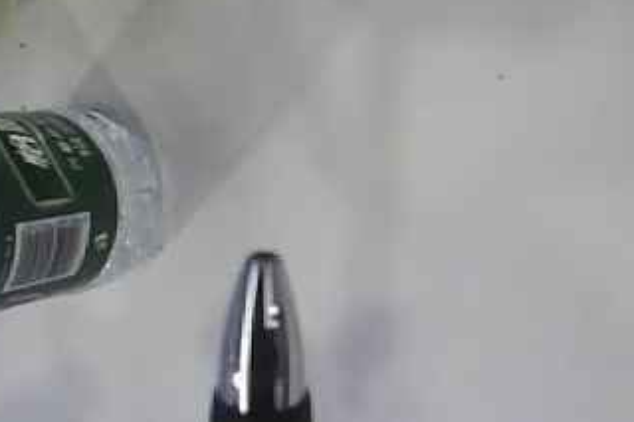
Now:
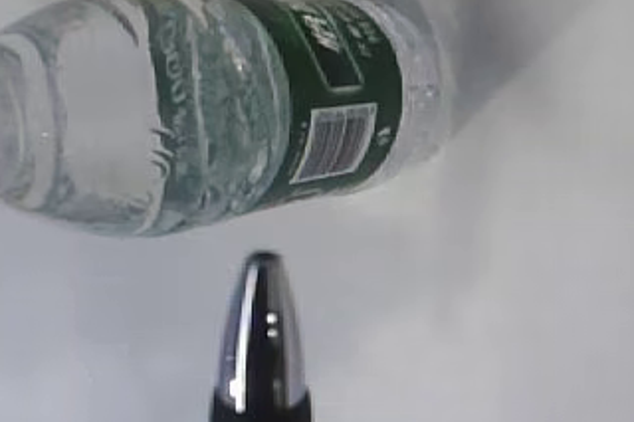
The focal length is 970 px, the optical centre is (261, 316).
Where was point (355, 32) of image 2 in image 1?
[65, 148]
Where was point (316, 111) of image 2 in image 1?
[21, 225]
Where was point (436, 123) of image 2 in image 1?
[159, 223]
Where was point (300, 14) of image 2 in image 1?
[5, 134]
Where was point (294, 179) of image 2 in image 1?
[5, 288]
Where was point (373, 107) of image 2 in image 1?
[86, 216]
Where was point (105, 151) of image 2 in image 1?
out of view
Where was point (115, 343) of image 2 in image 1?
out of view
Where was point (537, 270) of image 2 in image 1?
hidden
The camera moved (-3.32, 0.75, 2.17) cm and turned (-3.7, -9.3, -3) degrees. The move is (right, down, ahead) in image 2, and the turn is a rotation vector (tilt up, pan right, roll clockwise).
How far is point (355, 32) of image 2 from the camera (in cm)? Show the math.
Match in image 1: (65, 148)
Lens distortion: small
With the camera's turn undone = (65, 148) rotated by (3.7, 9.3, 3) degrees = (234, 80)
Parallax in x = 234 − 355 = -121 px
Pixels from centre = 234 − 261 = -27 px
Depth = (focal length × move right − pixels from centre × move ahead) / parallax = (970 × (-3.32) − (-27) × 2.17) / (-121) = (-3220.4 − (-58.59)) / (-121) = -3161.81 / (-121) = 26.1 cm
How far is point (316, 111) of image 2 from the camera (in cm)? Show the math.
Match in image 1: (21, 225)
Lens distortion: small
With the camera's turn undone = (21, 225) rotated by (3.7, 9.3, 3) degrees = (188, 156)
Parallax in x = 188 − 316 = -128 px
Pixels from centre = 188 − 261 = -73 px
Depth = (focal length × move right − pixels from centre × move ahead) / parallax = (970 × (-3.32) − (-73) × 2.17) / (-128) = (-3220.4 − (-158.41)) / (-128) = -3061.99 / (-128) = 23.9 cm
